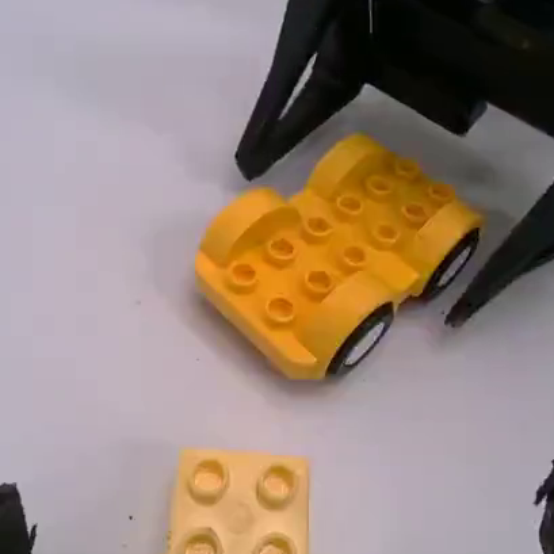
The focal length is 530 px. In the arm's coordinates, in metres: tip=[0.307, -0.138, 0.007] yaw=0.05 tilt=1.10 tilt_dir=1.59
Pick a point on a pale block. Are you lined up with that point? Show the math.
Pale block: pixel (236, 545)
Spot straight below the gripper: (278, 548)
Error right in the picture ≈ -0.009 m
Error up in the picture ≈ 0.001 m
Picture right, in the arm's axes = (cos(yaw), sin(yaw)) = (cos(0.05), sin(0.05)) = (0.999, 0.050)
Picture up, in the arm's axes = (-sin(yaw), cos(yaw)) = (-0.050, 0.999)
Move = error right · picture right + error up · picture up = -0.009 · (0.999, 0.050) + 0.001 · (-0.050, 0.999) = (-0.009, 0.001) m
Target = tip + move = (0.307, -0.138) + (-0.009, 0.001) = (0.298, -0.137) m
Distance to move = √((-0.009)² + 0.001²) = 0.009 m
Lined up (within 0.02 m)? 0.009 < 0.02, so yes
